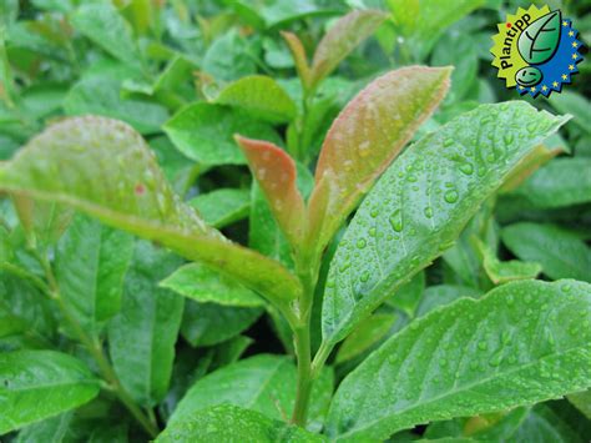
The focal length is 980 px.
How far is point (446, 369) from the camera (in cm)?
32.5
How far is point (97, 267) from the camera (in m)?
0.397
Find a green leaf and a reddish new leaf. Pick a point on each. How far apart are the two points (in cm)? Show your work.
Green leaf: at (425, 206), depth ≈ 32.1 cm
Reddish new leaf: at (369, 142), depth ≈ 30.4 cm
Difference in the image plane ≈ 2.8 cm
Depth difference = 32.1 − 30.4 = 1.7 cm
Straight-line distance = √(difference in the image plane² + depth difference²) = √(2.8² + 1.7²) = 3.3 cm
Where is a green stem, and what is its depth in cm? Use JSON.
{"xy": [96, 352], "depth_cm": 39.1}
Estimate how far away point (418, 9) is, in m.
0.465
